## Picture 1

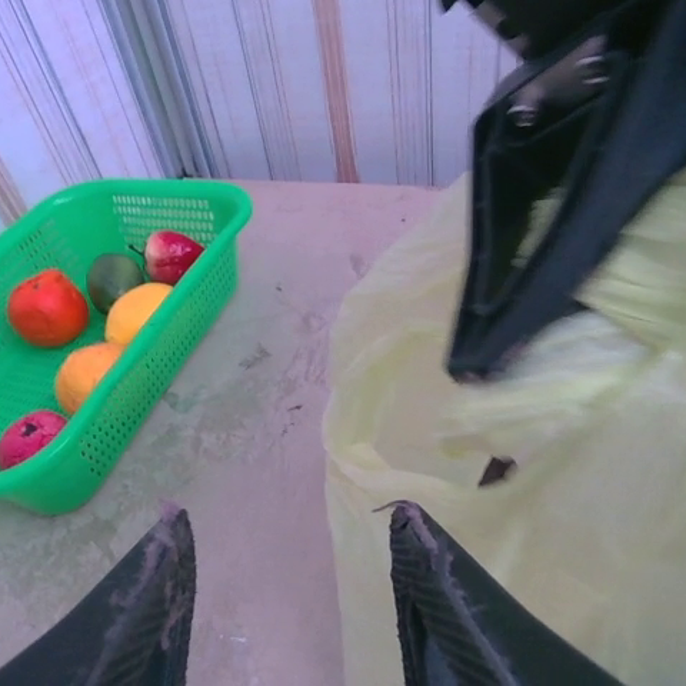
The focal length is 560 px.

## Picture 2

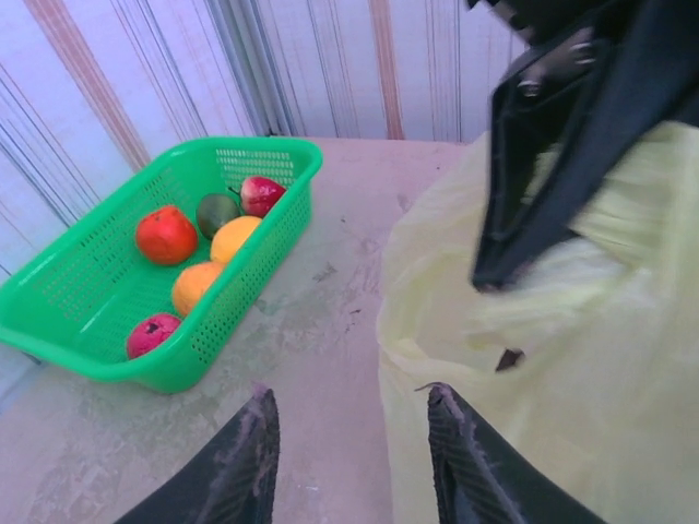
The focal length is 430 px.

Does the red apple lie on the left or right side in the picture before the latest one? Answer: left
